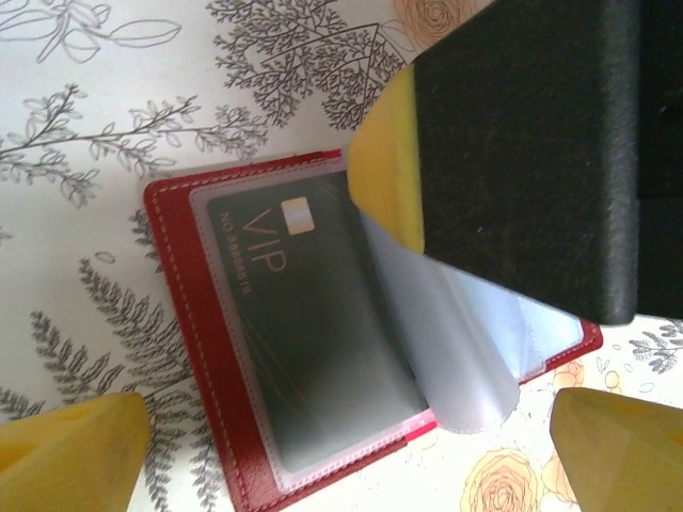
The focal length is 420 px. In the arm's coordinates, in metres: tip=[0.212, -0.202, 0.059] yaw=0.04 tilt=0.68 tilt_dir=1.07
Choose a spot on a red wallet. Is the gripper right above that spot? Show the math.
Red wallet: at (257, 491)
Spot straight below the gripper: (303, 380)
Error right in the image ≈ -0.013 m
Error up in the image ≈ -0.033 m
Image right, in the arm's axes = (cos(yaw), sin(yaw)) = (cos(0.04), sin(0.04)) = (0.999, 0.040)
Image up, in the arm's axes = (-sin(yaw), cos(yaw)) = (-0.040, 0.999)
Move = error right · image right + error up · image up = -0.013 · (0.999, 0.040) + (-0.033) · (-0.040, 0.999) = (-0.012, -0.033) m
Target = tip + move = (0.212, -0.202) + (-0.012, -0.033) = (0.200, -0.235) m
Length of the move = √((-0.012)² + (-0.033)²) = 0.035 m
Lined up (within 0.02 m)? 0.035 ≥ 0.02, so no
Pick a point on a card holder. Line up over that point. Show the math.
Card holder: at (279, 459)
Spot straight below the gripper: (303, 380)
Error right in the image ≈ -0.007 m
Error up in the image ≈ -0.025 m
Image right, in the arm's axes = (cos(yaw), sin(yaw)) = (cos(0.04), sin(0.04)) = (0.999, 0.040)
Image up, in the arm's axes = (-sin(yaw), cos(yaw)) = (-0.040, 0.999)
Move = error right · image right + error up · image up = -0.007 · (0.999, 0.040) + (-0.025) · (-0.040, 0.999) = (-0.006, -0.025) m
Target = tip + move = (0.212, -0.202) + (-0.006, -0.025) = (0.206, -0.227) m
Length of the move = √((-0.006)² + (-0.025)²) = 0.026 m
Lined up already (within 0.02 m)? 0.026 ≥ 0.02, so no
